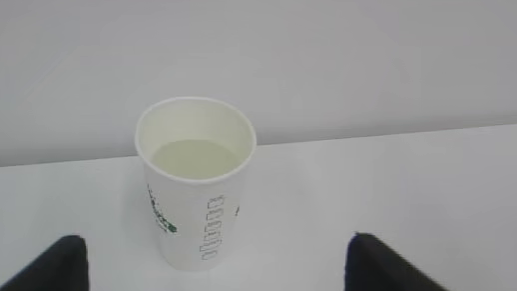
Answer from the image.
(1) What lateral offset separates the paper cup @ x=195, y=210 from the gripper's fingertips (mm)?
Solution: left by 12 millimeters
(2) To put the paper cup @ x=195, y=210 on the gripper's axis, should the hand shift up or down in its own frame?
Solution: down
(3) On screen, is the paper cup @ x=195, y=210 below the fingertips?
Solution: no
